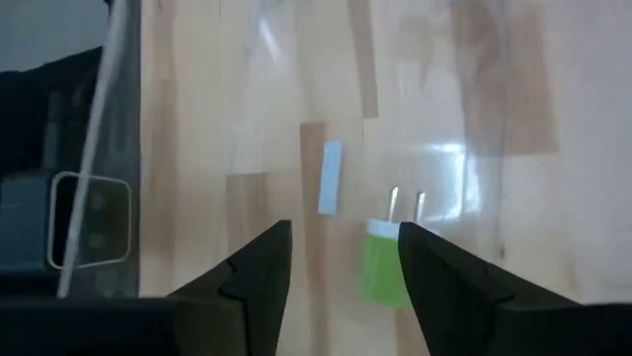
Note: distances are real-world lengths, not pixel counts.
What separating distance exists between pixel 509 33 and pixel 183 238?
0.697 feet

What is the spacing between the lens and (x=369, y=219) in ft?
0.555

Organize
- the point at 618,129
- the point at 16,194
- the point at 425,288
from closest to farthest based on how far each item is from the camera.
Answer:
the point at 425,288 → the point at 16,194 → the point at 618,129

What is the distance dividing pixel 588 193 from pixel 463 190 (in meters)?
0.060

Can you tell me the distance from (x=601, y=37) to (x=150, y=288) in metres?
0.278

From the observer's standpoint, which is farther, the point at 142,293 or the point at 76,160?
the point at 142,293

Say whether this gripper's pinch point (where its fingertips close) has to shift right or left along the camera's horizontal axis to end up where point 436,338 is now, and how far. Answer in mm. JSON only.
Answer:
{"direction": "right", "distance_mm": 20}

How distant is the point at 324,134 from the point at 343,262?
7.0 cm

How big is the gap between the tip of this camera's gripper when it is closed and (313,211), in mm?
65

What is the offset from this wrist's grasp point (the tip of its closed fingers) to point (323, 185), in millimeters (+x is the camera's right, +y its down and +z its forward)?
(-6, -16, 65)

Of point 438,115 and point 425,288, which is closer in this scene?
point 425,288

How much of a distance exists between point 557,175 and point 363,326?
0.125m

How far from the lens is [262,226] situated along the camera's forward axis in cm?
17.6

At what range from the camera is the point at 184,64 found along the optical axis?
0.193 metres

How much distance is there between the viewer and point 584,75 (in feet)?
0.541

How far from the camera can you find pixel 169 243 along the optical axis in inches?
7.12

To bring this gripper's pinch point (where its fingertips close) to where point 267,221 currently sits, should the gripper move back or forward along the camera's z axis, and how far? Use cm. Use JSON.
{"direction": "forward", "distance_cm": 6.7}

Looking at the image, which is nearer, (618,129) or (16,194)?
(16,194)

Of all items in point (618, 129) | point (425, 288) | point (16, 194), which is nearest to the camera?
point (425, 288)

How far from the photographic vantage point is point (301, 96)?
182 millimetres

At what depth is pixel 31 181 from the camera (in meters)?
0.138

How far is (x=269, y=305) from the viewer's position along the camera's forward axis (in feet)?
0.248

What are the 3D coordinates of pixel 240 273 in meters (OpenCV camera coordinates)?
(-0.016, 0.020, 0.068)

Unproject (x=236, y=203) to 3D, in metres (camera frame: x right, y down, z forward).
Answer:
(-0.044, 0.013, 0.179)

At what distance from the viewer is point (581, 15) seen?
0.553 ft

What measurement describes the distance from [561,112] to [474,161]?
51 mm

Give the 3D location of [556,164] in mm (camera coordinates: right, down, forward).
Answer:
(123, -8, 162)
